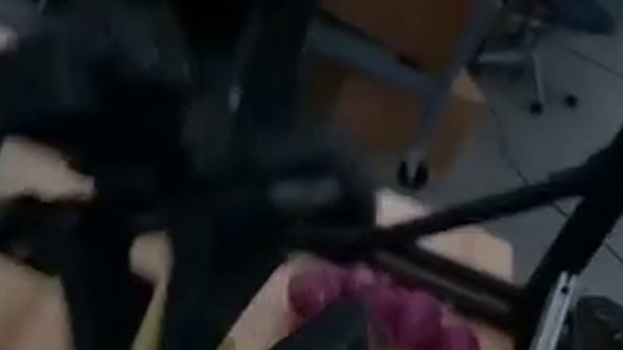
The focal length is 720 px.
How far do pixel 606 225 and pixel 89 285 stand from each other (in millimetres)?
558

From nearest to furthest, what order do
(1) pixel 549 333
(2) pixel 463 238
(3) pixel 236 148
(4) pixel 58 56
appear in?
(4) pixel 58 56 → (3) pixel 236 148 → (1) pixel 549 333 → (2) pixel 463 238

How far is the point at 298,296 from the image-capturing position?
27.53 inches

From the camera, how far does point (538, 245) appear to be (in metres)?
2.611

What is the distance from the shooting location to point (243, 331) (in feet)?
2.280

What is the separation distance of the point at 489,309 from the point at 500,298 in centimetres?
3.5

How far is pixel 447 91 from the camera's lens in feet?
8.333

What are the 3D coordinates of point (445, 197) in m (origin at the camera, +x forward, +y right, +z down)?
(2.630, 0.507, 0.083)

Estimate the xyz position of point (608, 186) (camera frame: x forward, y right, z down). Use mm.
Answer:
(680, 298, 10)

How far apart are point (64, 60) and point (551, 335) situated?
0.618 meters

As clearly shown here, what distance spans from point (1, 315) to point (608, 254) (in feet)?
8.330

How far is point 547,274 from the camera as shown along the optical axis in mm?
762

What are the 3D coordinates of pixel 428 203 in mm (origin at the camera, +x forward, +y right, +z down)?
(2523, 422, 103)

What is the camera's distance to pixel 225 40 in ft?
1.066

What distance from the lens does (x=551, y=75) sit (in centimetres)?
407.5

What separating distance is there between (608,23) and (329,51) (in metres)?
1.913

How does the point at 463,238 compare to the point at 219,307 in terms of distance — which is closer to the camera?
the point at 219,307

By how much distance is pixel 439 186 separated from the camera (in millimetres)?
2671

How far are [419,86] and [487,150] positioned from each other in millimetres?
680

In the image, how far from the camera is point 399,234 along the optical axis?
2.612 feet

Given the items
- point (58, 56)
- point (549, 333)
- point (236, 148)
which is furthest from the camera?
point (549, 333)

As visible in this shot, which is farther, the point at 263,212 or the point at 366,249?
the point at 366,249

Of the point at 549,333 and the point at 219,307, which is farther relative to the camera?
the point at 549,333
